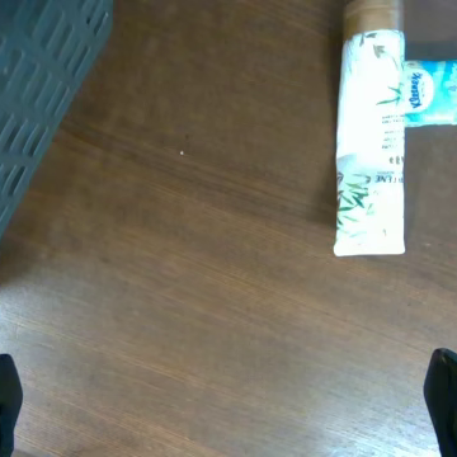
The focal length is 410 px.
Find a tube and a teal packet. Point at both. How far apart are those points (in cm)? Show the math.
Tube: at (370, 107), depth ≈ 33.2 cm
Teal packet: at (446, 86), depth ≈ 34.1 cm
Difference in the image plane ≈ 7.0 cm
Depth difference = 34.1 - 33.2 = 0.9 cm
Total distance = √(difference in the image plane² + depth difference²) = √(7.0² + 0.9²) = 7.1 cm
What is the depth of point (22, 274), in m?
0.382
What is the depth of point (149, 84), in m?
0.373
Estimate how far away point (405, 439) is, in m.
0.388
